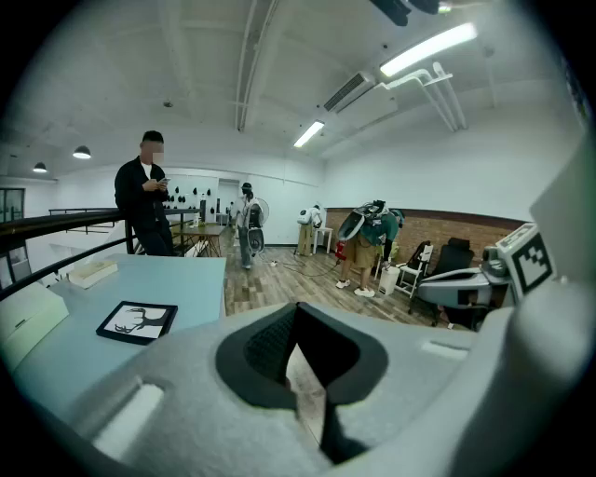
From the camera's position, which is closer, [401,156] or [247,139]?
[401,156]

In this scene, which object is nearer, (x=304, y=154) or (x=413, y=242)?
(x=413, y=242)

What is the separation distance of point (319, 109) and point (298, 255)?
348.0 centimetres

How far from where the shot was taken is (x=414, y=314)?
138.8 cm

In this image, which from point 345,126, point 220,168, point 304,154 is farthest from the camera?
point 304,154

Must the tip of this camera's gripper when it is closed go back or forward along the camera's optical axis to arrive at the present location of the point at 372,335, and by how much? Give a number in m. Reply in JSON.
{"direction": "back", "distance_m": 0.054}

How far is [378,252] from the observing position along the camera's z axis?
2.34 metres

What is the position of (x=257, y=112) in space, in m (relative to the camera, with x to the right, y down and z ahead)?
(-0.916, -2.809, 2.562)

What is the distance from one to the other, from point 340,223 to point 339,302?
8.911 feet

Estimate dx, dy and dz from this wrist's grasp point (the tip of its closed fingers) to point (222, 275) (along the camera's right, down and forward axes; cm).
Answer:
(-35.5, 13.7, 47.9)

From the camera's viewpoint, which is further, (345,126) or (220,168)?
(220,168)

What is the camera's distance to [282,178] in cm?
409.2

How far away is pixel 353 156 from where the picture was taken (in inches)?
133.31

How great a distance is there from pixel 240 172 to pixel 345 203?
309.0 cm

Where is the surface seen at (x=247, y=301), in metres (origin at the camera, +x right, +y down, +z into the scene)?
(-0.599, 0.806, 1.531)

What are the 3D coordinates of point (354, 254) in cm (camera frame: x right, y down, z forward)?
(82.4, 30.0, 193.4)

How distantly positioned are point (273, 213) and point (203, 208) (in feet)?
6.50

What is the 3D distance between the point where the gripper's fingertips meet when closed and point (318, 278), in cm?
243.8

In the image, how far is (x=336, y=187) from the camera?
404.7 centimetres

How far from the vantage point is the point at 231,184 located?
186.08 inches

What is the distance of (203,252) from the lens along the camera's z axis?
284.6cm

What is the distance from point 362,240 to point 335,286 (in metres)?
0.89

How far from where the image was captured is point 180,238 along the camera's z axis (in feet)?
6.60

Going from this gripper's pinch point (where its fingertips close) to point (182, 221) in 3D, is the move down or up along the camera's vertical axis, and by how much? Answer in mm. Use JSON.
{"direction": "up", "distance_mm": 269}

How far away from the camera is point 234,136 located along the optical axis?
327.2 cm

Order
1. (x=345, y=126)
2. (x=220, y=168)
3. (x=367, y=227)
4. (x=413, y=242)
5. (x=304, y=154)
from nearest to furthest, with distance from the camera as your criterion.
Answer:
(x=367, y=227) < (x=413, y=242) < (x=345, y=126) < (x=220, y=168) < (x=304, y=154)

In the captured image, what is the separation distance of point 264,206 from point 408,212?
3.42 m
